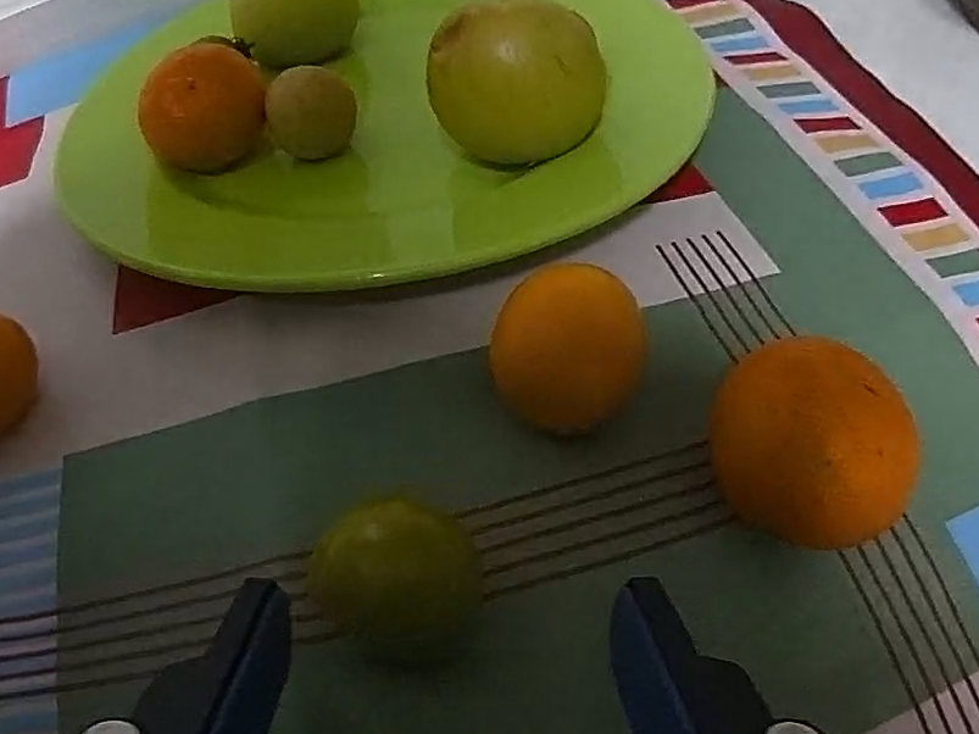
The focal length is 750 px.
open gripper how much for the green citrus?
2.8 centimeters
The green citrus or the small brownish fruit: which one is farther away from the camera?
the small brownish fruit
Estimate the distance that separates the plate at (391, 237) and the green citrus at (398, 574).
9.3 centimeters
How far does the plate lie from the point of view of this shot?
18.1 centimeters
